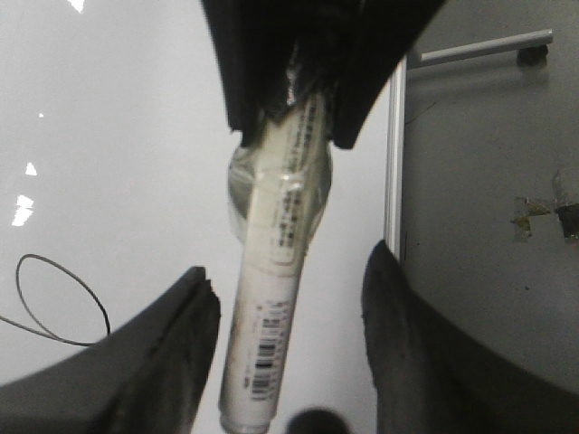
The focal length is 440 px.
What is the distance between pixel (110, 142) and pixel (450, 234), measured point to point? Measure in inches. Straight line: 35.7 in.
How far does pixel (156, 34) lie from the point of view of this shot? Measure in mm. Estimated at 314 mm.
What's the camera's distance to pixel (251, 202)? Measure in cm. 9.9 cm from the camera.
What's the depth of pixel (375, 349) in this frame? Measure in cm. The camera is 11.0 cm from pixel (375, 349).
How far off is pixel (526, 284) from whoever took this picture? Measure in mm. I'd say 936 mm.
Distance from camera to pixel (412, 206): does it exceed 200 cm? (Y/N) N.
